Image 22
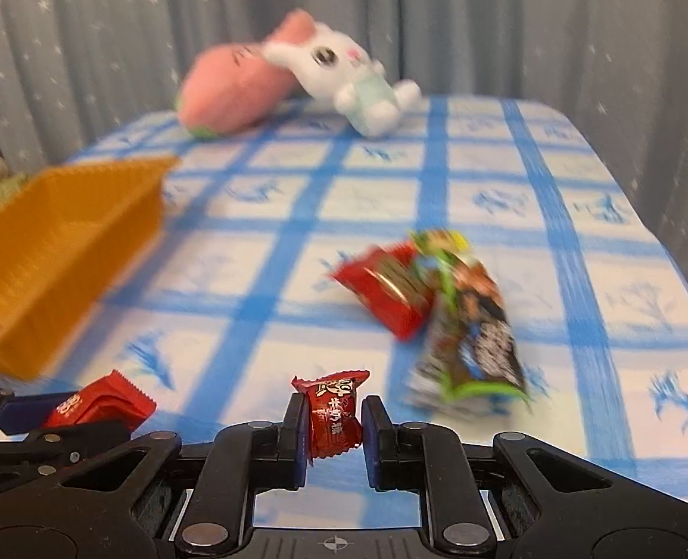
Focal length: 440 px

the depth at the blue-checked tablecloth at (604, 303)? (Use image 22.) I'd say 0.289 metres.
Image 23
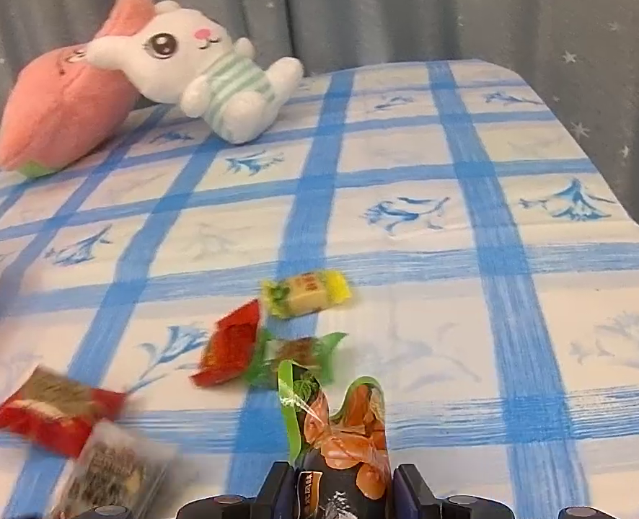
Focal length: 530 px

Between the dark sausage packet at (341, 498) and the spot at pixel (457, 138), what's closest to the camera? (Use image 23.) Looks like the dark sausage packet at (341, 498).
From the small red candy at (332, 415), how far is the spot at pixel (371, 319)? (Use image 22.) Around 0.172 metres, point to point.
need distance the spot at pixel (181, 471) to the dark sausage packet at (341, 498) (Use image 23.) Somewhere around 0.122 metres.
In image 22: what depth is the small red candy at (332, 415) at Roughly 0.130 metres.
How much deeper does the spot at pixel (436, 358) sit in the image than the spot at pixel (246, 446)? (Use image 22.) Just about 0.157 metres.
